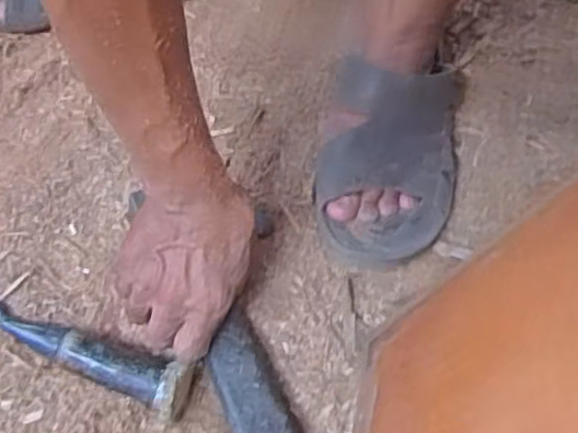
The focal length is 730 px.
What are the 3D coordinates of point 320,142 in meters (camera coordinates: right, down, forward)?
(0.026, -0.065, 0.662)

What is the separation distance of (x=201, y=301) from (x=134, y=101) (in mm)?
161

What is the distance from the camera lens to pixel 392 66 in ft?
2.022

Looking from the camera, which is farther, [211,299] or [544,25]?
[544,25]

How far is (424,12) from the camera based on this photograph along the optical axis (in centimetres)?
58.9

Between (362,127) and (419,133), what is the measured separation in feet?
0.159

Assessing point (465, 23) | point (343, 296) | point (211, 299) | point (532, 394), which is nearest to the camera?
point (532, 394)

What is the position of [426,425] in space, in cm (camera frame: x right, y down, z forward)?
(7.8, 12.0, 43.1)

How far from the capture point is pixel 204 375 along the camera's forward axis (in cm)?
55.3

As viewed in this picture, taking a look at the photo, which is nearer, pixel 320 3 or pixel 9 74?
pixel 9 74

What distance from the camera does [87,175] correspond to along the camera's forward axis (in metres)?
0.617

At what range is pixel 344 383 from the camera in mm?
560

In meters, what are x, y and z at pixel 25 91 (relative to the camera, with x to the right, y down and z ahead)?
(-0.235, -0.112, 0.635)

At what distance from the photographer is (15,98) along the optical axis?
630 mm

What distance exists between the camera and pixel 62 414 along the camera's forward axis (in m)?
0.519

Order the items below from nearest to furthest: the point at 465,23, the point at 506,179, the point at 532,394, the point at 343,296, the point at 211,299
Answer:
the point at 532,394, the point at 211,299, the point at 343,296, the point at 506,179, the point at 465,23

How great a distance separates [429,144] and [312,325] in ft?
0.601

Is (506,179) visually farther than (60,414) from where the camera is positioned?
Yes

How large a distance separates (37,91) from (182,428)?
324 millimetres

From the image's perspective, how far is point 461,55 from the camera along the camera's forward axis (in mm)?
722

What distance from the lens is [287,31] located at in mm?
745

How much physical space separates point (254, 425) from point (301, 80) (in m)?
0.334

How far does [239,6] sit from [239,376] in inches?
15.90
